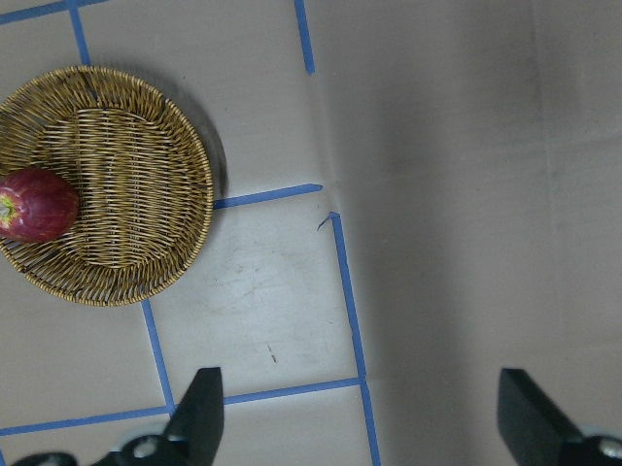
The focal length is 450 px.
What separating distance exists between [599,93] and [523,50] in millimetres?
95

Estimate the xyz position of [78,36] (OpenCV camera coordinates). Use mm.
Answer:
(-258, -213, 487)

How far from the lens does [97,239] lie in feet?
1.693

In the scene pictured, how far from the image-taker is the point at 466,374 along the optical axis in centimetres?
53.4

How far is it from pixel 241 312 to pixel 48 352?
0.798ft

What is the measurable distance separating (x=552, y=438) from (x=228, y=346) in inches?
18.29

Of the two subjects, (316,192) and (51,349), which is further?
(51,349)

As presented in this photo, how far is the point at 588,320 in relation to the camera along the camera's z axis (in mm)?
519

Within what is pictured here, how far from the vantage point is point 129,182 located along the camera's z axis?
1.653 feet

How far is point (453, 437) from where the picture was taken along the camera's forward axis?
21.55 inches

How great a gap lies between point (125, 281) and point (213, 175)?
15.7 centimetres

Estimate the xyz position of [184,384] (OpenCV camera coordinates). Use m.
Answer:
(-0.160, 0.186, 0.547)

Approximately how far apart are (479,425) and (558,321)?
0.514ft

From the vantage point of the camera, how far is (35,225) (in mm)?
453

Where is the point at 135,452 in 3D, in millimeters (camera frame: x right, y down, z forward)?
(-40, 49, 100)

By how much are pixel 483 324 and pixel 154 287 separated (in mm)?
378

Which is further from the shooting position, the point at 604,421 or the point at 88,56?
the point at 604,421

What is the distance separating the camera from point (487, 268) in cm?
51.3

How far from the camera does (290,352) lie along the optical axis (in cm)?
53.7

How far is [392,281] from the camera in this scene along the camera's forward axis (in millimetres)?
519

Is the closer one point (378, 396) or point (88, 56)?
point (88, 56)
